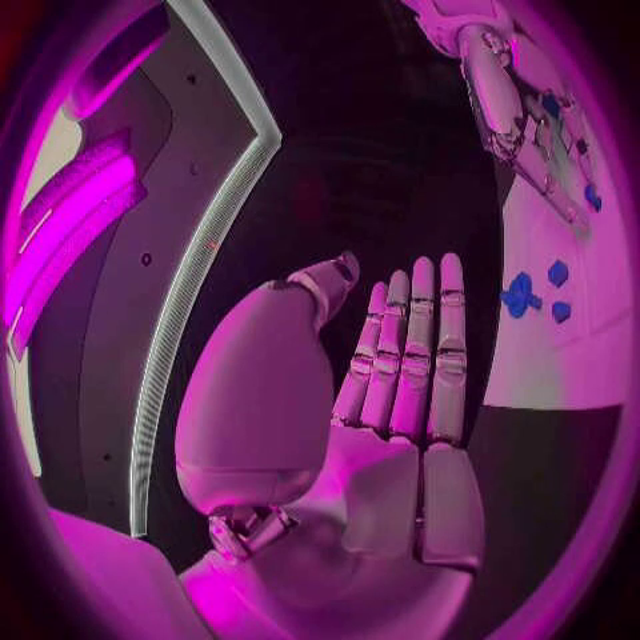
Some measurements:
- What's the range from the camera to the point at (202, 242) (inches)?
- It's about 52.1 in away.
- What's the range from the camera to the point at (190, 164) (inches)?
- It's about 42.6 in away.
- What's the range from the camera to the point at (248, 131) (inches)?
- It's about 52.0 in away.
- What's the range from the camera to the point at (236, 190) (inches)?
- It's about 55.5 in away.
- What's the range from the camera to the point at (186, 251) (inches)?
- It's about 49.7 in away.
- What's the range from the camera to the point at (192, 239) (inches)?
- It's about 50.3 in away.
